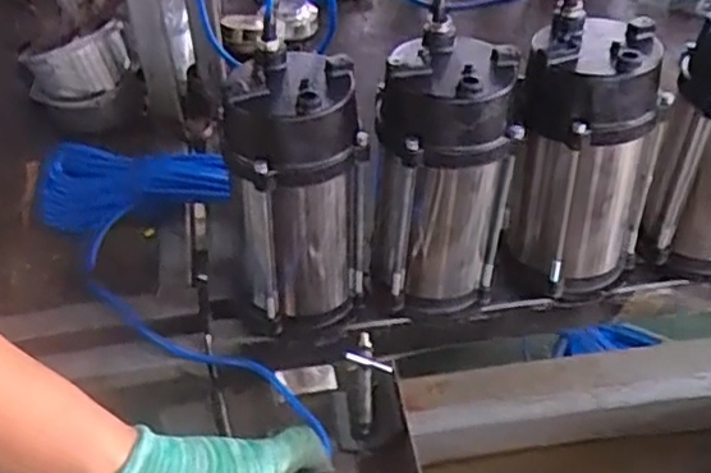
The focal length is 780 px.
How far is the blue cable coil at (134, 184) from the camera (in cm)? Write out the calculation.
Edges: (38, 182), (229, 196)
Physical size ≈ 22.4 cm
Apparent size = √((229 − 38)² + (196 − 182)²) = 192 px
Depth = focal length × physical size / apparent size = 780 × 22.4 / 192 = 91.0 cm
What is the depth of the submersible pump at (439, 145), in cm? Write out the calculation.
Edges: (445, 14), (439, 312)
Physical size ≈ 27.9 cm
Apparent size = √((445 − 439)² + (312 − 14)²) = 298 px
Depth = focal length × physical size / apparent size = 780 × 27.9 / 298 = 73.0 cm
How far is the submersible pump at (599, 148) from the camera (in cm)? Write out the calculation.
Edges: (614, 20), (550, 296)
Physical size ≈ 27.7 cm
Apparent size = √((614 − 550)² + (296 − 20)²) = 283 px
Depth = focal length × physical size / apparent size = 780 × 27.7 / 283 = 76.3 cm
